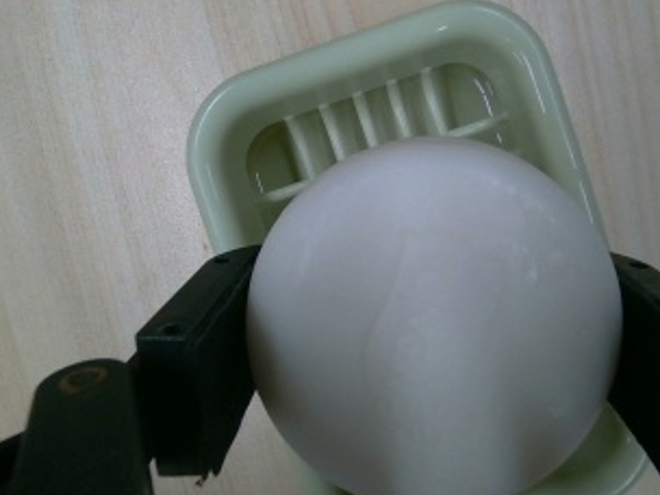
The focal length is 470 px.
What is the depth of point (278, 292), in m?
0.073
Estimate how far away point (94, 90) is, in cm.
13.6
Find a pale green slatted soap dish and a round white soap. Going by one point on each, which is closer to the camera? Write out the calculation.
Pale green slatted soap dish: pixel (496, 98), depth: about 11.1 cm
Round white soap: pixel (435, 305), depth: about 6.9 cm
Compare the depths: 6.9 < 11.1
Answer: round white soap
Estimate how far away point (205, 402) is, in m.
0.067
